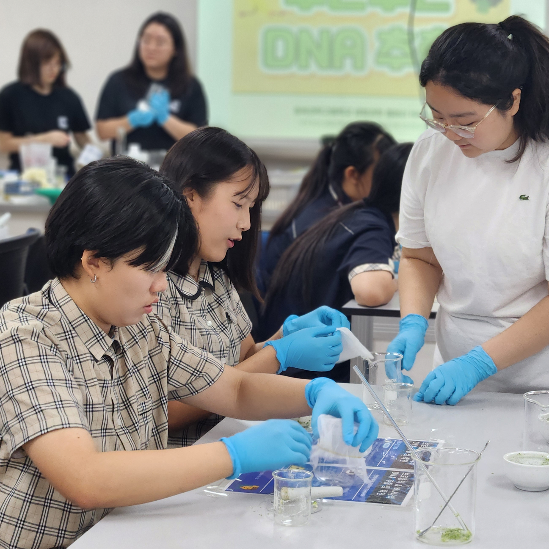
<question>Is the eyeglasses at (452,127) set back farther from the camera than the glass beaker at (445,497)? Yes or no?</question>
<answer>yes</answer>
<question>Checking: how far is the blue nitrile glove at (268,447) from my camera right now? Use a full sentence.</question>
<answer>Looking through the camera, the blue nitrile glove at (268,447) is about 218.0 cm away.</answer>
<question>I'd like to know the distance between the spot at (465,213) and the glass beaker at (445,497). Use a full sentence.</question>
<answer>The estimated distance from the glass beaker at (445,497) to the spot at (465,213) is 85.2 cm.</answer>
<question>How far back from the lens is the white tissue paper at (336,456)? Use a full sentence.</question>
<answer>The range from the camera to the white tissue paper at (336,456) is 226.5 cm.</answer>
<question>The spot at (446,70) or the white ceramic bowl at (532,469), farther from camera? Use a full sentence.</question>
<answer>Of the spot at (446,70) and the white ceramic bowl at (532,469), the camera is farther from the spot at (446,70).</answer>
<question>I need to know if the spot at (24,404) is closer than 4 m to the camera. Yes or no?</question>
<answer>yes</answer>
